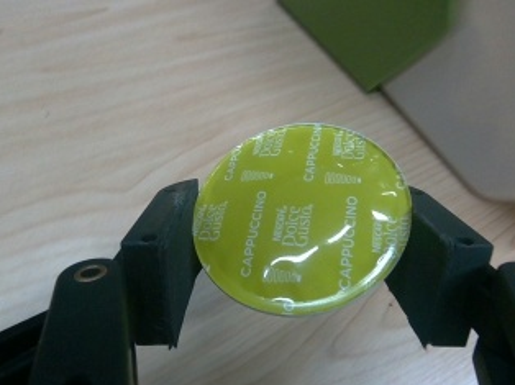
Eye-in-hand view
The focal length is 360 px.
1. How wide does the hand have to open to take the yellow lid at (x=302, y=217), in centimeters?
5.2 cm
